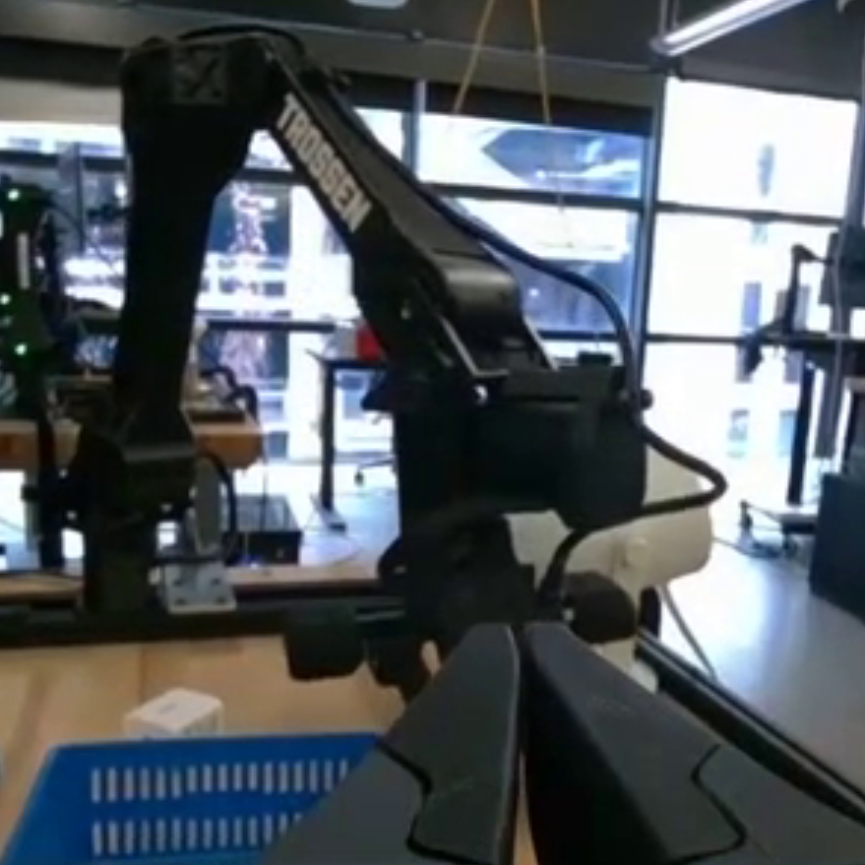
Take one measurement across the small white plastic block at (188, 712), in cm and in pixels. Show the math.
Actual size ≈ 5.0 cm
Edge pixels: (131, 712), (222, 712)
Size in the image = 222 - 131 = 91 px
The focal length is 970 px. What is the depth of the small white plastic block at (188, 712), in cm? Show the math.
Depth = focal length · actual size / size in the image = 970 · 5.0 / 91 = 53.3 cm
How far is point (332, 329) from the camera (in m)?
4.297
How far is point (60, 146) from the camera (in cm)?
371.2
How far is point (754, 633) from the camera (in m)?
3.184
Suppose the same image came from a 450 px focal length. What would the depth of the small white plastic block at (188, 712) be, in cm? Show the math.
Depth = focal length · actual size / size in the image = 450 · 5.0 / 91 = 24.7 cm
